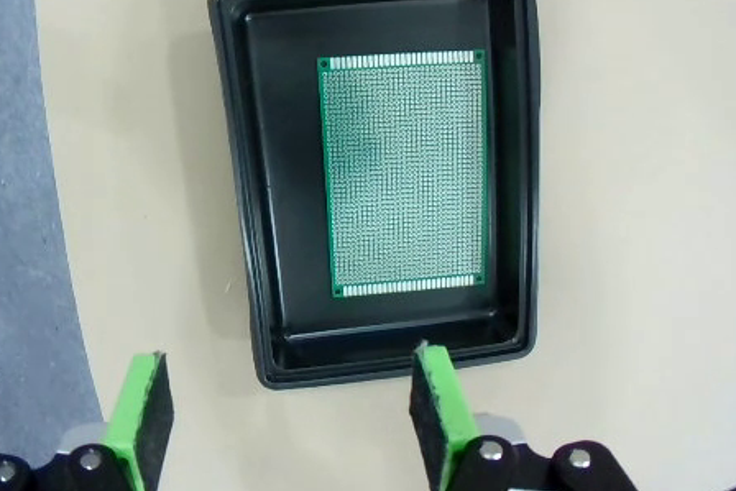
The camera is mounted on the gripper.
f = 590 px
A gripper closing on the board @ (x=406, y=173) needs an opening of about 0.079 m.
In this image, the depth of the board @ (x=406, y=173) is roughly 0.281 m.
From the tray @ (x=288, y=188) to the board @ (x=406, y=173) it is 0.057 m.
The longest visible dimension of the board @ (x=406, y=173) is 0.119 m.
